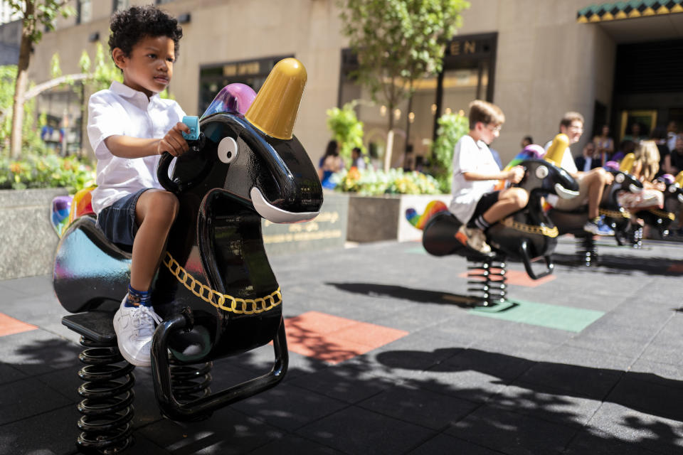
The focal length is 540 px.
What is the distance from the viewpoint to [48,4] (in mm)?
7617

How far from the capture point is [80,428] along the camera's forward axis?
2.42 m

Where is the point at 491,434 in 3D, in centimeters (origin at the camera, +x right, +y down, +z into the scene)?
(79, 110, 287)

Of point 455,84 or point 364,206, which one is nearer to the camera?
point 364,206

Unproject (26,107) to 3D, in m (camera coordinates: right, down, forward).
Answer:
(-7.79, -2.97, 13.38)

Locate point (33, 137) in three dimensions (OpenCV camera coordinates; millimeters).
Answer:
(-7270, -2126, 12773)

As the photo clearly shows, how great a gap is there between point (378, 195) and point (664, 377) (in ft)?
25.4

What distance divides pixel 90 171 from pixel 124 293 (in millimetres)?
5648

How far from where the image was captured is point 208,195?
2150mm

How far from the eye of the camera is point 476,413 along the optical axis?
3135mm

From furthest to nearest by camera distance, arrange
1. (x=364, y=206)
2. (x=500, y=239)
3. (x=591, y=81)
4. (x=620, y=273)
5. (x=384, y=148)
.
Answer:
(x=384, y=148), (x=591, y=81), (x=364, y=206), (x=620, y=273), (x=500, y=239)

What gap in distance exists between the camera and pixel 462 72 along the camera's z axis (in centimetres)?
1647

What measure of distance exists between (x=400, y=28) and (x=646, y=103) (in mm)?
8194

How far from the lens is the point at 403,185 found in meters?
11.4

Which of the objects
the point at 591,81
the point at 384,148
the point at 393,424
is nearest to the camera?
the point at 393,424

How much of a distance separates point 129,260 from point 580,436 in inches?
97.3

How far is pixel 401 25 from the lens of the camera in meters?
12.8

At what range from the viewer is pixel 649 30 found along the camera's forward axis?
1486 centimetres

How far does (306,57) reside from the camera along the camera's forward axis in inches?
769

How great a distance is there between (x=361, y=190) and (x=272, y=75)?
9404mm

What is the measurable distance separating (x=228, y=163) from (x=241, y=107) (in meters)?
0.26

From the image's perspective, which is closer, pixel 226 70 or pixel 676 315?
pixel 676 315
